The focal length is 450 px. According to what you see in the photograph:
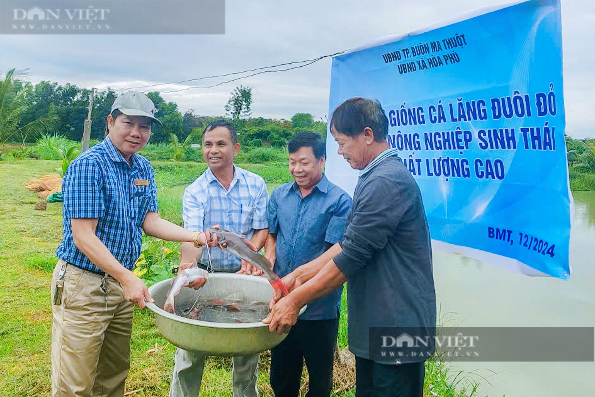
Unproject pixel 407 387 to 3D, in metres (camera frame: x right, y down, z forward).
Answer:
(0.49, 0.84, 2.02)

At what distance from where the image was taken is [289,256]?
8.98 ft

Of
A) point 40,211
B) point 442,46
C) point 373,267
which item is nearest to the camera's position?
point 373,267

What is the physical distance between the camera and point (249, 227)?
9.68 ft

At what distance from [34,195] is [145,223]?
11257mm

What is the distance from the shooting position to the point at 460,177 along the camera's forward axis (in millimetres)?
2889

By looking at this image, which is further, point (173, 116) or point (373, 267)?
point (173, 116)

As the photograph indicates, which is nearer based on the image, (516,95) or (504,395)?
(516,95)

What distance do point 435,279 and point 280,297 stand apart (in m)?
4.15

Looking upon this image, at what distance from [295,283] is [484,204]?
1.24 metres

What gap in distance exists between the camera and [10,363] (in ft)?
12.2

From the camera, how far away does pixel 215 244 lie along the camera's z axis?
257cm

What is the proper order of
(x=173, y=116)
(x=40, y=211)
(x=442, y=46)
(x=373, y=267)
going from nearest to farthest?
(x=373, y=267), (x=442, y=46), (x=40, y=211), (x=173, y=116)

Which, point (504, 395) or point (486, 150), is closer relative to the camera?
point (486, 150)

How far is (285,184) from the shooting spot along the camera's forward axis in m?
2.90

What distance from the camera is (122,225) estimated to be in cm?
244

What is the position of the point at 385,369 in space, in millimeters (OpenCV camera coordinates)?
(393, 763, 2016)

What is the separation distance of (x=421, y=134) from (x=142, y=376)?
2757mm

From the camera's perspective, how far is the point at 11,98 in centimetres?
2266

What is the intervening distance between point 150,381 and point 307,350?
1.45 meters

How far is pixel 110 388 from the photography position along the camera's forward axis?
2637mm

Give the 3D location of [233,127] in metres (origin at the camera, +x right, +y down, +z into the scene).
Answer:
(-0.41, -0.46, 2.94)

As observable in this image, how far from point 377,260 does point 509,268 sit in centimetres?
103
